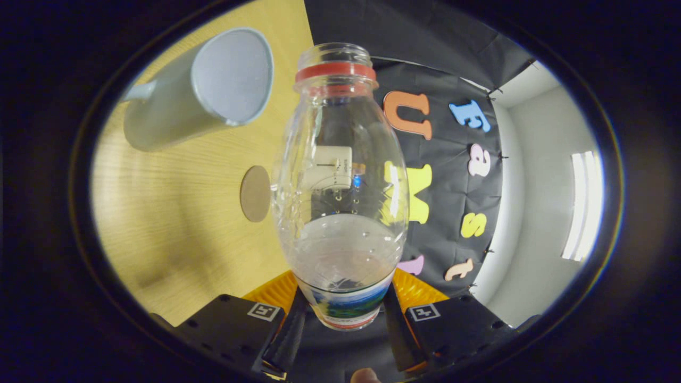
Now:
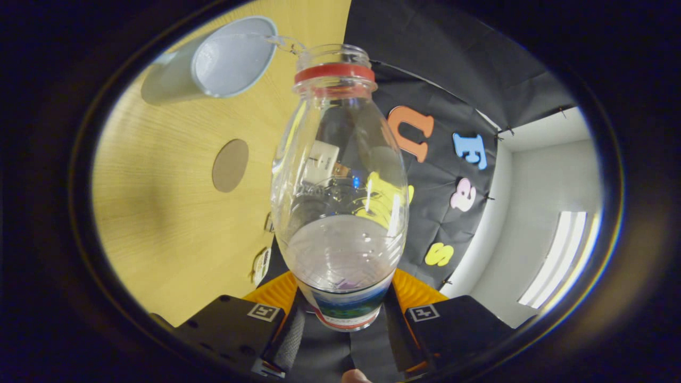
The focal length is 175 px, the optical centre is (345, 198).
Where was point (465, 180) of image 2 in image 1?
[475, 145]
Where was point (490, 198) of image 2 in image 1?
[504, 156]
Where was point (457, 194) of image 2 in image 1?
[472, 161]
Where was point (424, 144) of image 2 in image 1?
[427, 122]
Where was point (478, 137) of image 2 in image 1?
[472, 102]
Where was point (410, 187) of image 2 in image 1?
[426, 167]
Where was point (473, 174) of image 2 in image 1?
[481, 138]
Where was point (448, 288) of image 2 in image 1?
[491, 257]
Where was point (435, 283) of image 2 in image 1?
[477, 255]
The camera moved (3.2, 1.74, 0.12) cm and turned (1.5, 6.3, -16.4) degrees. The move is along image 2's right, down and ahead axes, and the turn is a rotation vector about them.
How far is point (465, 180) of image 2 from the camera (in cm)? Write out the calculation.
Match in image 1: (475, 145)
Lens distortion: too large to triangulate
Estimated depth ≈ 104.2 cm
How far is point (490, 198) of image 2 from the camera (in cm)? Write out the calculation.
Match in image 1: (504, 156)
Lens distortion: too large to triangulate
Estimated depth ≈ 115.5 cm
